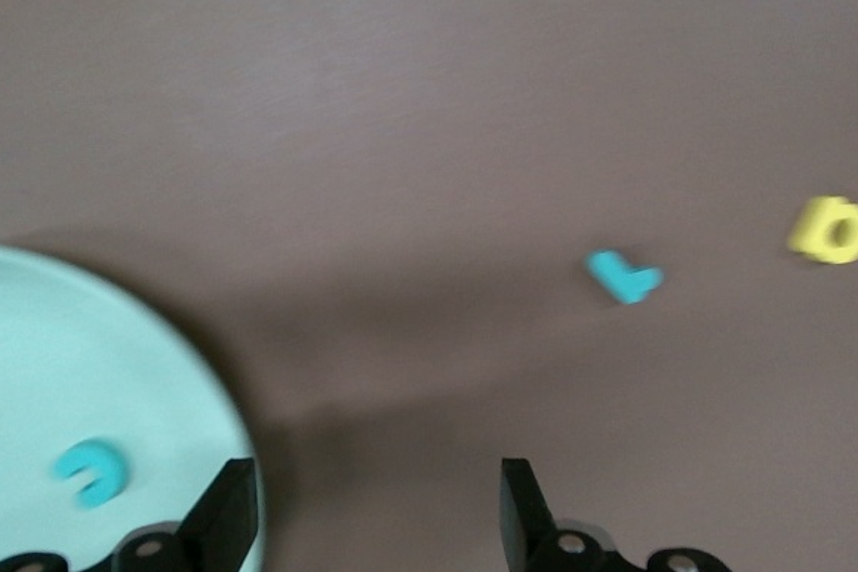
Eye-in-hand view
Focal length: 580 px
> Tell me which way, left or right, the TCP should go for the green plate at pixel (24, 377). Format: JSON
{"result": "left"}
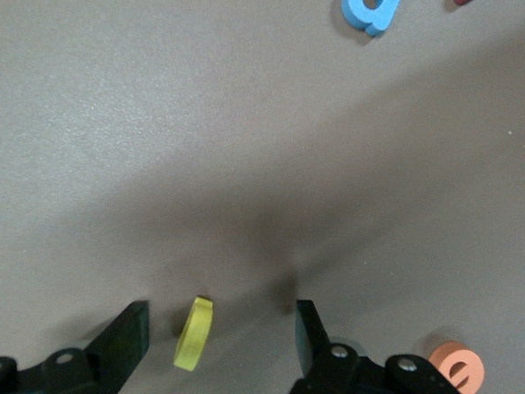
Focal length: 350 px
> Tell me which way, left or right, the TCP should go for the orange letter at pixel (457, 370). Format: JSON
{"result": "right"}
